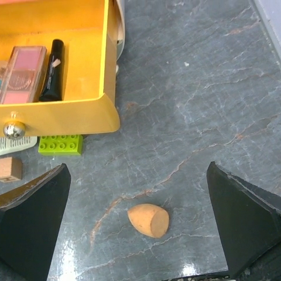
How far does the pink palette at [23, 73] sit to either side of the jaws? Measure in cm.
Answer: 14.9cm left
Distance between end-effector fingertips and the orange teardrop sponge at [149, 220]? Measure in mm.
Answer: 184mm
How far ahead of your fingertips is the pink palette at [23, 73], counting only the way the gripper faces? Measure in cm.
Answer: 19.2cm
